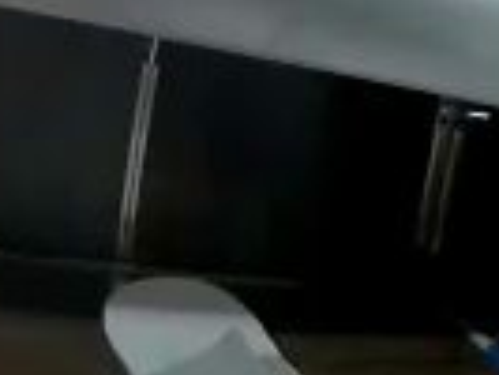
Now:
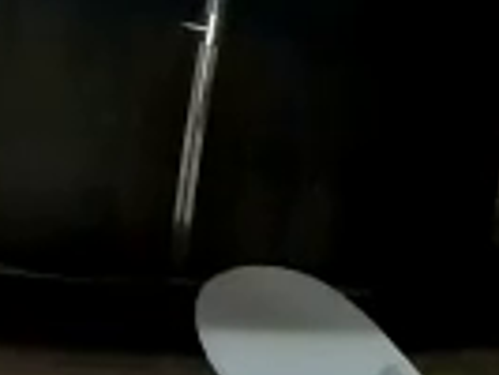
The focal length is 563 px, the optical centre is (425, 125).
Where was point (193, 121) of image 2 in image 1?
[137, 129]
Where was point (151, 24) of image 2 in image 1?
[107, 54]
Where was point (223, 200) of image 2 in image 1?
[165, 196]
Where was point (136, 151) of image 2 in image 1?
[90, 154]
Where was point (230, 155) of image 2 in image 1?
[170, 159]
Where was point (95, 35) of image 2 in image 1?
[57, 55]
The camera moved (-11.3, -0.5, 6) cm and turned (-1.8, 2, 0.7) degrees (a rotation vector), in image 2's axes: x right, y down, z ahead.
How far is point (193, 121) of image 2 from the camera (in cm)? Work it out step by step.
In image 1: (137, 129)
Lens distortion: too large to triangulate
Depth ≈ 48.9 cm
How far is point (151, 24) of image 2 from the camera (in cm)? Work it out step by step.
In image 1: (107, 54)
Lens distortion: too large to triangulate
Depth ≈ 46.3 cm
